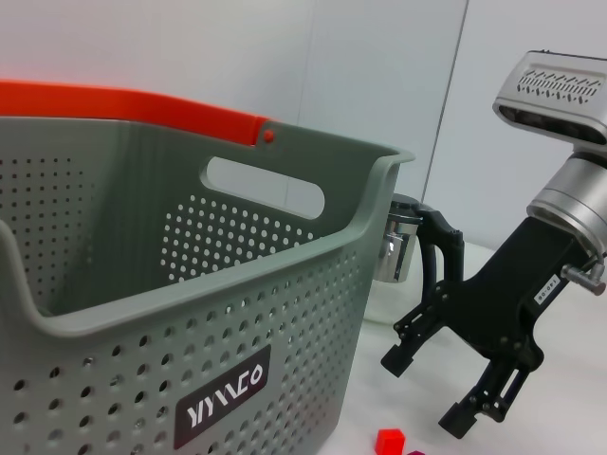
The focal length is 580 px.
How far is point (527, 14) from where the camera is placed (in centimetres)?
84.9

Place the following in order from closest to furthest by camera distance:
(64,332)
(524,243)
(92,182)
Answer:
(64,332), (524,243), (92,182)

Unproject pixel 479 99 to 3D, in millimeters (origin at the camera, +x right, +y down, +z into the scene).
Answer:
(283, -207, 906)

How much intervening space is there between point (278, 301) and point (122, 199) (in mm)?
265

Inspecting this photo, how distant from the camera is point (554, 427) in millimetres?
446

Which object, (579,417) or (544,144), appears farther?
(544,144)

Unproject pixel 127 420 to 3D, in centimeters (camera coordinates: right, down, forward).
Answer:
(-5.5, 6.2, 19.0)

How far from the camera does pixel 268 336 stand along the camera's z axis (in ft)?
0.83

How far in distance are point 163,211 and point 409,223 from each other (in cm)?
23.1

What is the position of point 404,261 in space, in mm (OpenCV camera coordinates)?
(107, 30, 580)

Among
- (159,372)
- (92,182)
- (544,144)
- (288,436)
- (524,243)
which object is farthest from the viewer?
(544,144)

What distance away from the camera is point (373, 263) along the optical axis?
348 millimetres

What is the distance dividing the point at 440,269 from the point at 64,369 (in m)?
0.46

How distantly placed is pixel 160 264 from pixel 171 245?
20 mm

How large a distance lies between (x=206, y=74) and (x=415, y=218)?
0.24m

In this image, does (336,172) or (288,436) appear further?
(336,172)

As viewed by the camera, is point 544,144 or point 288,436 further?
point 544,144

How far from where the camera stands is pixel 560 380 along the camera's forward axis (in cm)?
52.4

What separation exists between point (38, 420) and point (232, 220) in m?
0.29

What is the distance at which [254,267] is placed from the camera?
21.9cm

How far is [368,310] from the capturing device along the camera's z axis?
0.58 m

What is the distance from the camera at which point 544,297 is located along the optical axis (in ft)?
1.21

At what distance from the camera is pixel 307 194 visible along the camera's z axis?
711 mm
